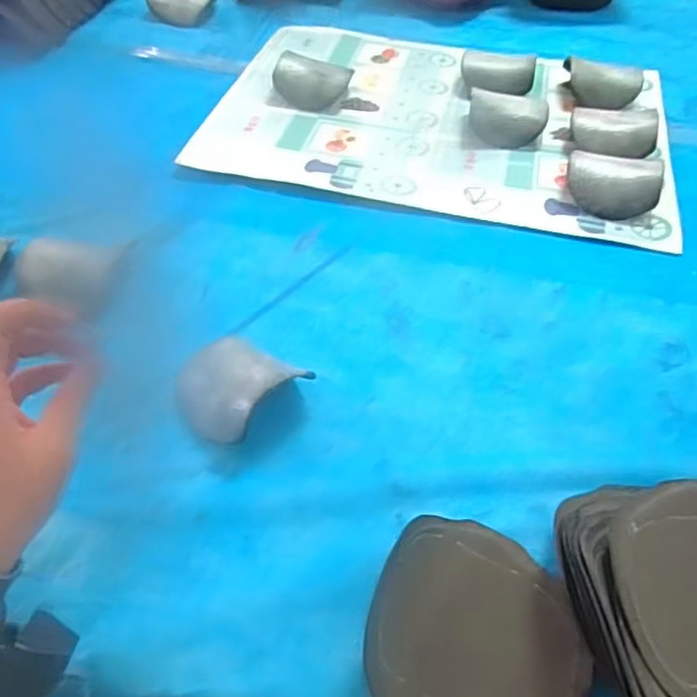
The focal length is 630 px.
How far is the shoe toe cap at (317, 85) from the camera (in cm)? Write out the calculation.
Opposite edges: (272, 72), (346, 93)
Physical size ≈ 9.5 cm
Size in the image = √((346 - 272)² + (93 - 72)²) = 77 px
Distance from the camera = focal length · physical size / size in the image = 630 · 9.5 / 77 = 77.7 cm
